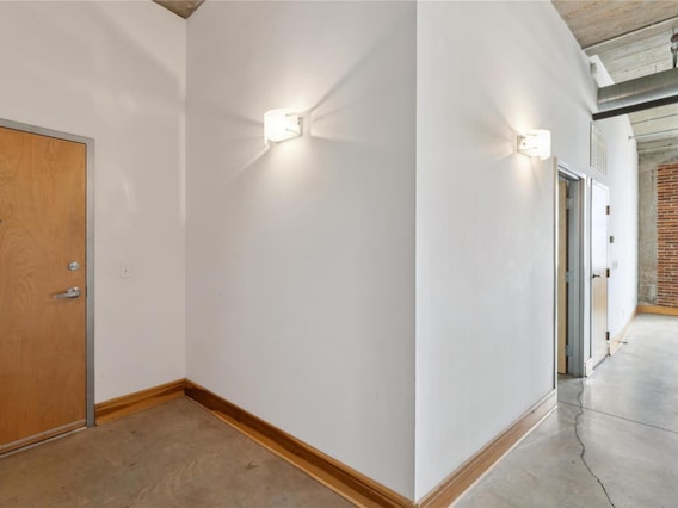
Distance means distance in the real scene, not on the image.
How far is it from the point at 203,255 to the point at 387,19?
7.29ft

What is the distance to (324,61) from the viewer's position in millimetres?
2025

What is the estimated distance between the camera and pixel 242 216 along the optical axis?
263 centimetres

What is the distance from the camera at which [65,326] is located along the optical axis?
255cm

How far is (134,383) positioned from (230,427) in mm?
926

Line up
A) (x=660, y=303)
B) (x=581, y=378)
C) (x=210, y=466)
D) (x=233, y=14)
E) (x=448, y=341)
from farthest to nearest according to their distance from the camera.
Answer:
(x=660, y=303)
(x=581, y=378)
(x=233, y=14)
(x=210, y=466)
(x=448, y=341)

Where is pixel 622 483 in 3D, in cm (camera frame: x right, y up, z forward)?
(160, -130, 202)

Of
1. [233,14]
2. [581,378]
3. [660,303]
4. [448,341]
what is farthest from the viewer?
[660,303]

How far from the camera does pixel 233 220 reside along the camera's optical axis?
8.91ft

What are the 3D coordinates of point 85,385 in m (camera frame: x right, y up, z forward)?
(-1.87, -0.98, 2.64)

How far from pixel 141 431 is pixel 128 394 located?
15.6 inches

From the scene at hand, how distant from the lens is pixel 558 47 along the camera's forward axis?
3187 millimetres

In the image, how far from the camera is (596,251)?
12.9 feet

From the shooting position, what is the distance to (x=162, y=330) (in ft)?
10.2

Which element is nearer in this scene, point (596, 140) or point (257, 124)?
point (257, 124)

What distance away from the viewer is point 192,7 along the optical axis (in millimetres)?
3100

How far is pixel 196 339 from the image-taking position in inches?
122

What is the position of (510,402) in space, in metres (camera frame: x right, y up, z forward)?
(1.16, -1.00, 2.42)

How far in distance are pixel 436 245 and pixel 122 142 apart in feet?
8.53

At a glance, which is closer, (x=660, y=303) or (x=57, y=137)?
(x=57, y=137)

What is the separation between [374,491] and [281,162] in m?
1.93

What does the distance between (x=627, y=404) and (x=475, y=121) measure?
2.82 metres
